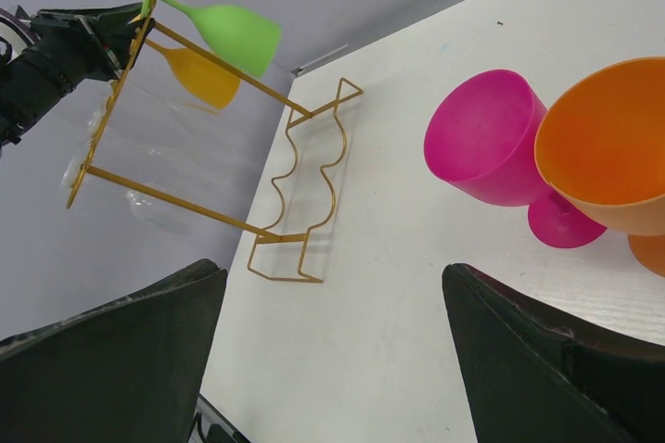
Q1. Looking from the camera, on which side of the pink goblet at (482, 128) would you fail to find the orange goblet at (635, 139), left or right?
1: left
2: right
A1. 1

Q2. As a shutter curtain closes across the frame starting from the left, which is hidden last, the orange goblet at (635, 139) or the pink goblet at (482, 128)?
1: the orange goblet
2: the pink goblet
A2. 1

